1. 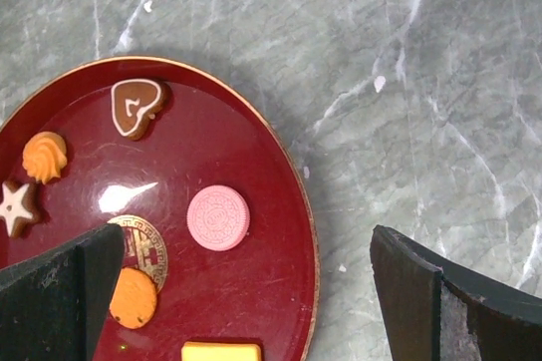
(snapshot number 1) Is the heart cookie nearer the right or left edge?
Left.
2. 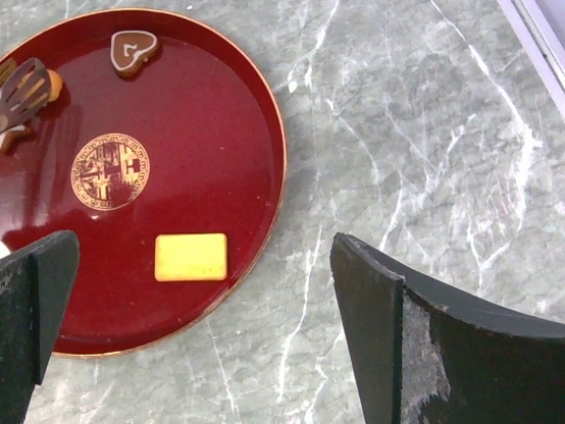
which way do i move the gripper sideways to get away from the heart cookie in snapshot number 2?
Right.
